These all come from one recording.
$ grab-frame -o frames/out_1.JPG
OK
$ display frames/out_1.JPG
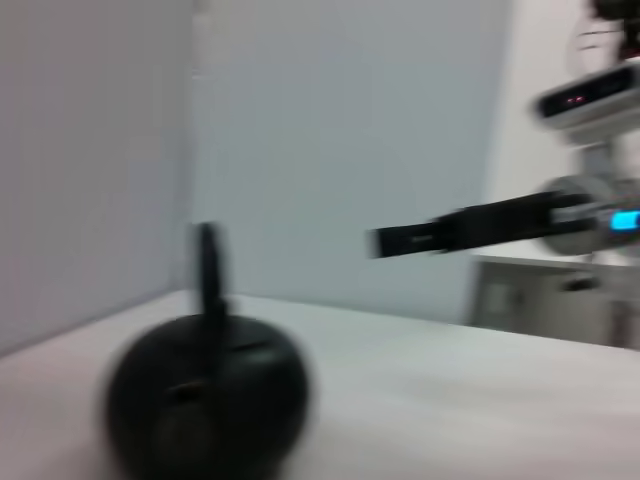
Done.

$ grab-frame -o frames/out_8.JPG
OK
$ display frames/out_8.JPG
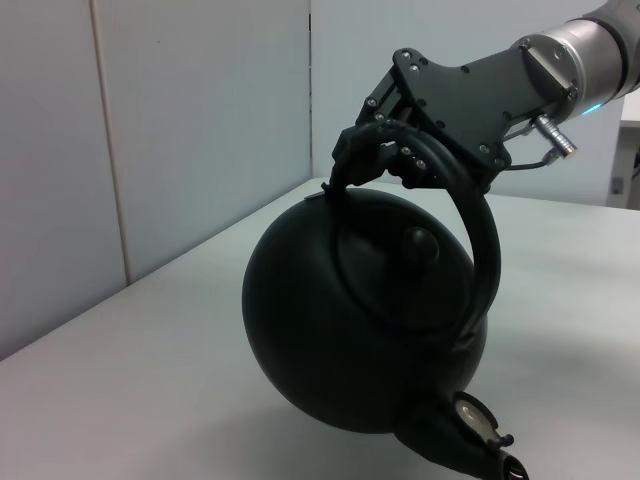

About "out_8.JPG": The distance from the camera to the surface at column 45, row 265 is 48.0 cm.
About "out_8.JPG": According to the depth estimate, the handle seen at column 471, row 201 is 24.3 cm from the camera.
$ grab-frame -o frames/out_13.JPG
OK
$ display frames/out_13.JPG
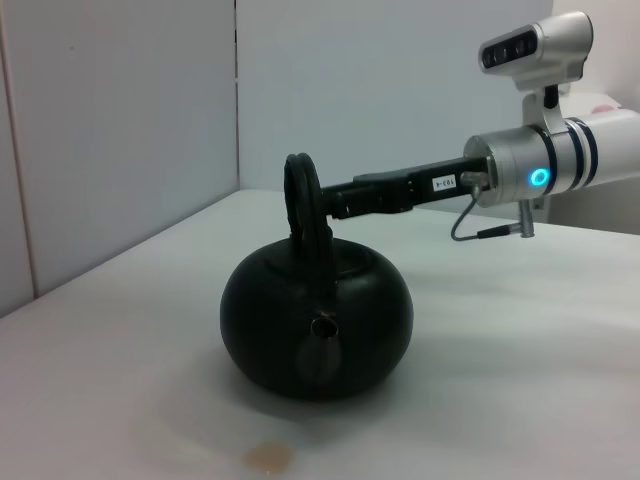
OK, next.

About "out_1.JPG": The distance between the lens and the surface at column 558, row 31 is 218.4 cm.
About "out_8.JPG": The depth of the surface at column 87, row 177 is 50.5 cm.
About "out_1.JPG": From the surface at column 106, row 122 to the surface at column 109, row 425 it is 39.0 cm.
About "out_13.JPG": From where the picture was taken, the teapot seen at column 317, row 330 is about 37.0 cm away.
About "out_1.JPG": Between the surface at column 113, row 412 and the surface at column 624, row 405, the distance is 42.7 cm.
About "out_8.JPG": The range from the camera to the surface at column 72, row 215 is 49.6 cm.
